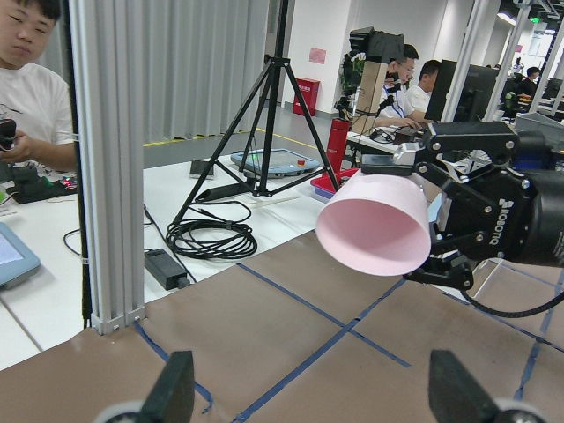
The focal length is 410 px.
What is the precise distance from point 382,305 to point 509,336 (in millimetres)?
215

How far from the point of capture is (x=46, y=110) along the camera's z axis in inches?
55.48

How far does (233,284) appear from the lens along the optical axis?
69.9 centimetres

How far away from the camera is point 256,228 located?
42.20 inches

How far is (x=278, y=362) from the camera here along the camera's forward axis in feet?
1.812

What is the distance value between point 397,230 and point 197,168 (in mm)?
1132

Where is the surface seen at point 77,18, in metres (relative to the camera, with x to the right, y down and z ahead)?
(-0.195, -0.184, 0.385)

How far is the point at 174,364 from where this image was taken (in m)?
0.133

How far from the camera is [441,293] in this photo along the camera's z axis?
2.534 ft

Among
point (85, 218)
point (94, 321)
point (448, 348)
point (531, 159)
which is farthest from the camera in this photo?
point (448, 348)

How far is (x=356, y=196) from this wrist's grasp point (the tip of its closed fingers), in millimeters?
172

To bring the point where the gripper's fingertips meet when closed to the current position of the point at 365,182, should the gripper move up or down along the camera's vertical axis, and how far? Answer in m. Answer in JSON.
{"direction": "up", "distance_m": 0.082}

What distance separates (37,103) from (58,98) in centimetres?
9.0

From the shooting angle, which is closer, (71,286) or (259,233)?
(71,286)

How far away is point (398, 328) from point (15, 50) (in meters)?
1.336

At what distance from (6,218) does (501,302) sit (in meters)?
1.070

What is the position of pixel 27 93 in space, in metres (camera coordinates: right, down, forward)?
(-0.850, -0.396, 1.351)

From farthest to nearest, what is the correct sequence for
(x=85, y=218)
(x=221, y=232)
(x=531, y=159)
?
(x=221, y=232)
(x=85, y=218)
(x=531, y=159)

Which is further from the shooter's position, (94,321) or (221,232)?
(221,232)

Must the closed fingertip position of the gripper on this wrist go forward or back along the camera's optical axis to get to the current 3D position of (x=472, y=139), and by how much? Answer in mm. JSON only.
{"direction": "forward", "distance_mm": 151}

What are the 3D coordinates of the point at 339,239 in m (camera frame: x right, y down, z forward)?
(0.046, 0.022, 0.339)

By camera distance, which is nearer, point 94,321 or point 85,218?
point 85,218

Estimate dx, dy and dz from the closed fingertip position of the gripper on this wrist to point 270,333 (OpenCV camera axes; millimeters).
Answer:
(-33, 119, 441)

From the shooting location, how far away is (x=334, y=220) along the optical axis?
335mm

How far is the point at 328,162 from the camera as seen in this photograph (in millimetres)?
1105

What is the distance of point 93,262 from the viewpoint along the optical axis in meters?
0.502

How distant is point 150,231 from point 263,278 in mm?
381
